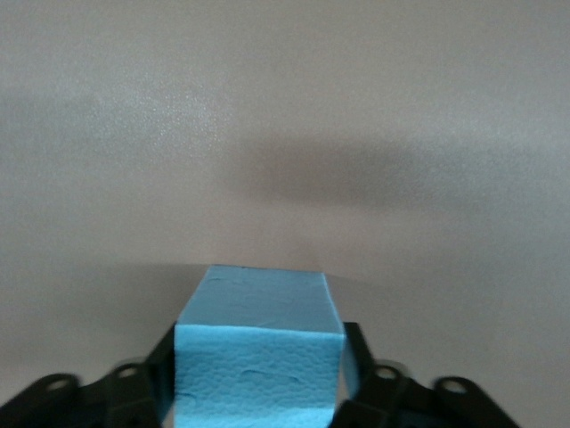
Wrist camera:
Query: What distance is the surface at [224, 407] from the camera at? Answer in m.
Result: Somewhere near 0.127 meters.
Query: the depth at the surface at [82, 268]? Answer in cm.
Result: About 17.7 centimeters.
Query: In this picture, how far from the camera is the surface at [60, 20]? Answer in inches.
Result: I'd estimate 6.0 inches.
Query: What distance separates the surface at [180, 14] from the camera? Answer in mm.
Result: Approximately 153 millimeters.
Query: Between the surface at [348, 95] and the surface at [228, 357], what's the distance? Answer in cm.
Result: 12.4 centimeters or so.
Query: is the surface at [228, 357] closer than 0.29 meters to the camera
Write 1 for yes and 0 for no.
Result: 1
